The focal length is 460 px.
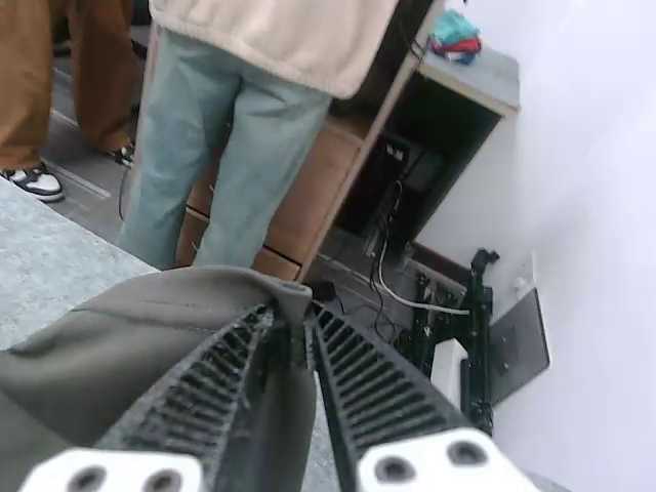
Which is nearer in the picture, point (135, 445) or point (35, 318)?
point (135, 445)

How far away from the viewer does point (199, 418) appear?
0.087 metres

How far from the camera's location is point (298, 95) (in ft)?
2.565

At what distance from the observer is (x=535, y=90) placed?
1416 mm

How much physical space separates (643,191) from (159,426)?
1243mm

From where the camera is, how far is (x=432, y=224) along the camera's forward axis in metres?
1.700

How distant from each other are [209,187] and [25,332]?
78.2 centimetres

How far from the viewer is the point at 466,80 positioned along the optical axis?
119.0 centimetres

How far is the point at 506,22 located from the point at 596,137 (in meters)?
0.445

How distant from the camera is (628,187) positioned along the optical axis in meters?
1.130

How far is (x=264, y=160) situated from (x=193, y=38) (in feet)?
0.761

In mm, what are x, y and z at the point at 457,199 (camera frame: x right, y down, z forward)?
(469, -144, 1613)

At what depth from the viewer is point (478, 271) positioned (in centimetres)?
167.7

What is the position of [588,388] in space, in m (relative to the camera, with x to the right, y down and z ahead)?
(0.513, 0.285, 0.900)

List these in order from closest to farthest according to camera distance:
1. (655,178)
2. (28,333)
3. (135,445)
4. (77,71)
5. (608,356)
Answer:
(135,445)
(28,333)
(608,356)
(655,178)
(77,71)

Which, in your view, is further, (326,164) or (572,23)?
(572,23)

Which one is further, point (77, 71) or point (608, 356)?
point (77, 71)

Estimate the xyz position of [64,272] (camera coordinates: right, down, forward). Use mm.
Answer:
(-202, 24, 367)

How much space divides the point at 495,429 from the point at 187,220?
0.905 m

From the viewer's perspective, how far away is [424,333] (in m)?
1.471

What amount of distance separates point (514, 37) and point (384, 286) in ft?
2.919

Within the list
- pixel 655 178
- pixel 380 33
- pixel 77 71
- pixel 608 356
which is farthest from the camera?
pixel 77 71

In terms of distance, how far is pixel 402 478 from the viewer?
7.4 centimetres
